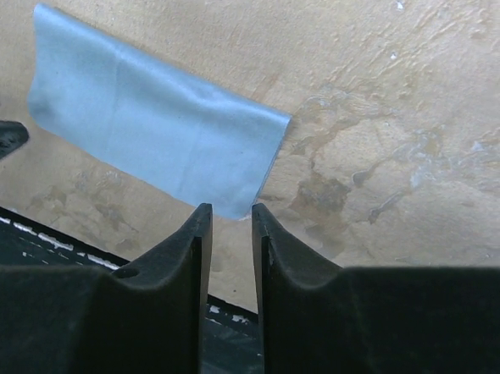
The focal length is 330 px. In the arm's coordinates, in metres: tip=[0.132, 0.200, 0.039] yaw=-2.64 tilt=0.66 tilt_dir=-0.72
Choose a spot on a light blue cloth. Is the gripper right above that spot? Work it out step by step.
Light blue cloth: pixel (199, 141)
Spot straight below the gripper: (246, 190)
Gap right in the picture ~ -0.025 m
Gap up in the picture ~ 0.025 m
Picture right, in the arm's axes = (cos(yaw), sin(yaw)) = (cos(-2.64), sin(-2.64)) = (-0.877, -0.481)
Picture up, in the arm's axes = (-sin(yaw), cos(yaw)) = (0.481, -0.877)
Move = gap right * picture right + gap up * picture up = -0.025 * (-0.877, -0.481) + 0.025 * (0.481, -0.877) = (0.034, -0.010) m
Target = tip + move = (0.132, 0.200) + (0.034, -0.010) = (0.166, 0.190) m
Distance to move = sqrt(0.034**2 + (-0.010)**2) = 0.035 m
Lined up (within 0.02 m)? 0.035 >= 0.02, so no
